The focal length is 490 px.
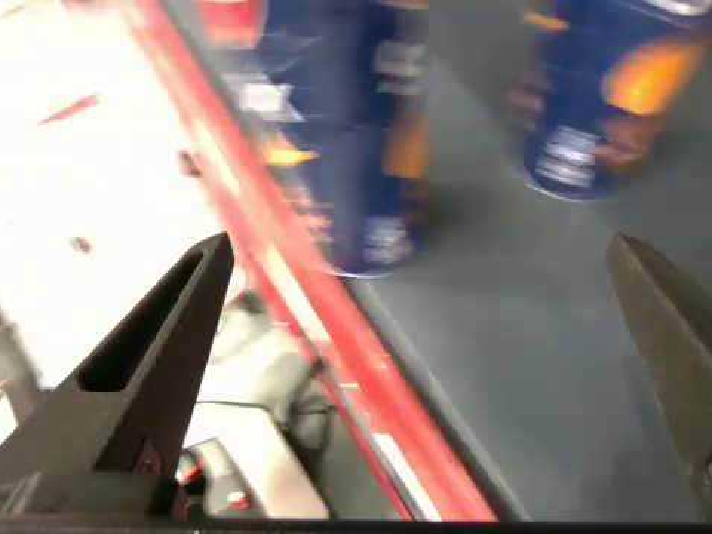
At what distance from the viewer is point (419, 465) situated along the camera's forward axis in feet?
0.72

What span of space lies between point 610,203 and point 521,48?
15.2 cm

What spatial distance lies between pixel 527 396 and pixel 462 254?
0.264 feet

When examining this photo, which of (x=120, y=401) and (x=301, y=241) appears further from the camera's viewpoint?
(x=301, y=241)

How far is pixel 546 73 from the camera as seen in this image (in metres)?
0.22

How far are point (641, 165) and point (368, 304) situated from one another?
0.18m

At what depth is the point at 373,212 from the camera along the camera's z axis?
0.20 metres

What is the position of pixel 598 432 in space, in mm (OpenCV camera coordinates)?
(107, 73, 210)

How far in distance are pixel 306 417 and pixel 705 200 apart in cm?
88.4

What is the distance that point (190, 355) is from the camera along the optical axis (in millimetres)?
102

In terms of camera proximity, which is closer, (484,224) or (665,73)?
(665,73)

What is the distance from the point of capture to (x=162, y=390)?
8.9cm

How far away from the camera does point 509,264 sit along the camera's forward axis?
254mm

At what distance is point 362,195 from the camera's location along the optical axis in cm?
19.2

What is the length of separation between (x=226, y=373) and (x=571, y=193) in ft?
3.31

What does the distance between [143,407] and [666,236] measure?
267mm

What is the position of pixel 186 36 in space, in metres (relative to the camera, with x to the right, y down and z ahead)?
(-0.134, -0.182, 0.387)

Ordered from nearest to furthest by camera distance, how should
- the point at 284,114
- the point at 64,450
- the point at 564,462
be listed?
1. the point at 64,450
2. the point at 284,114
3. the point at 564,462

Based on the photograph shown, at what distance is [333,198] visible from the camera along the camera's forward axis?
195 millimetres

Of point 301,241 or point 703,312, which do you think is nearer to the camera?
point 703,312

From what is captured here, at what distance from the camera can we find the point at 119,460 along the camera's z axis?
0.244ft

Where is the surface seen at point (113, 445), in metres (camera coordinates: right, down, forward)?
(-0.036, 0.026, 0.073)

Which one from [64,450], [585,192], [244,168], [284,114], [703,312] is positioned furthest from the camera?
[244,168]
